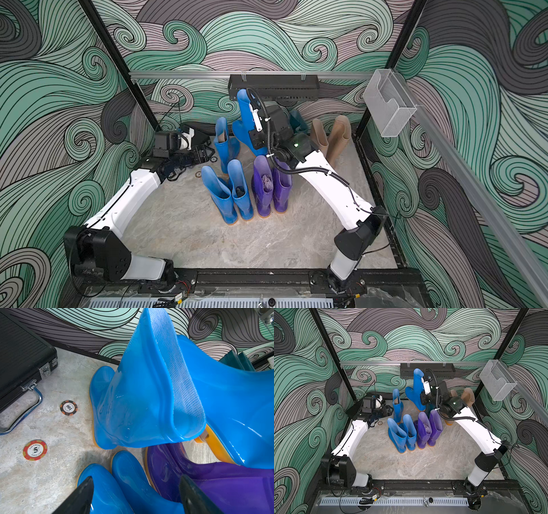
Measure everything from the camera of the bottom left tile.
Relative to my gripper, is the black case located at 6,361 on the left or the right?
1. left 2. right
1
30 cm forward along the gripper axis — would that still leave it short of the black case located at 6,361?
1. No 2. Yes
1
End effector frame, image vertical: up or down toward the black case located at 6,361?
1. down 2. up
2
